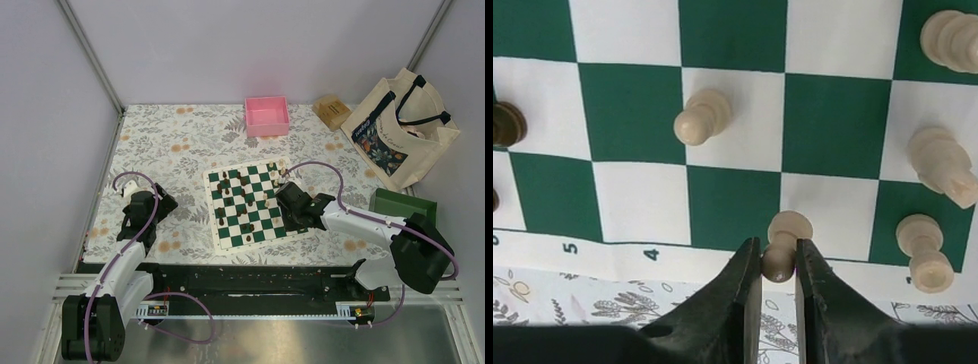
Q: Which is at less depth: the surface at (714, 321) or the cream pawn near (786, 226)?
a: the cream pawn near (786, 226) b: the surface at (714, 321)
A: b
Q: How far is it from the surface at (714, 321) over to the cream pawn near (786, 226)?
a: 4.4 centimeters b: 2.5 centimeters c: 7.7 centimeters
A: c
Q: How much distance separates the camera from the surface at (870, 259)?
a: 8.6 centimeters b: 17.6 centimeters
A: b
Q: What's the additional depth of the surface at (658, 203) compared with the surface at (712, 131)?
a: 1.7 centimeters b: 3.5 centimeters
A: b
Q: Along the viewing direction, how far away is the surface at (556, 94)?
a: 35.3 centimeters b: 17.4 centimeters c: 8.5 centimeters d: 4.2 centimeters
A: b
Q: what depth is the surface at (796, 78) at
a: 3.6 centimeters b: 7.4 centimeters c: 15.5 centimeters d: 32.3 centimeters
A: c
